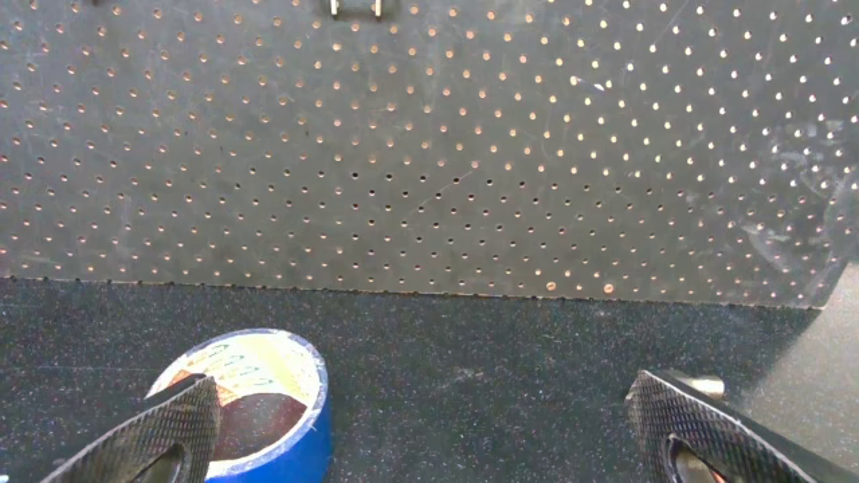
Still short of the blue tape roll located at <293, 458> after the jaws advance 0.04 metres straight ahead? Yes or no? yes
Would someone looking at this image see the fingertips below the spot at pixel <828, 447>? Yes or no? No.
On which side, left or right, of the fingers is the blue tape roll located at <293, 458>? Left.
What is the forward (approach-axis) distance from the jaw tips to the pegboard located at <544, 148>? About 25.1 centimetres along the axis.
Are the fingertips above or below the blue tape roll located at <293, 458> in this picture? The fingertips appear above the blue tape roll located at <293, 458> in the picture.
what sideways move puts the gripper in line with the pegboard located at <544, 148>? Roughly 8.2 centimetres right for the pegboard located at <544, 148>.
